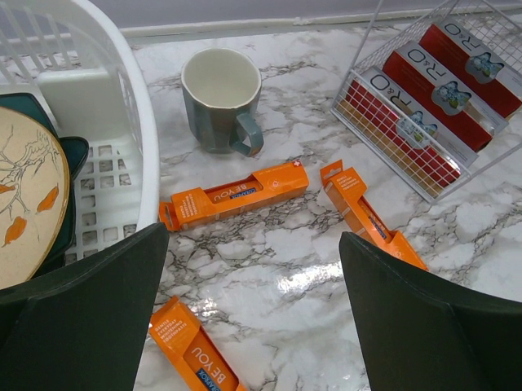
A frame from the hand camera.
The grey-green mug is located twenty-five centimetres from the end effector's fingertips.
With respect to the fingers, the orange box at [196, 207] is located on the left.
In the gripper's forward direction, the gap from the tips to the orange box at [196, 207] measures fourteen centimetres.
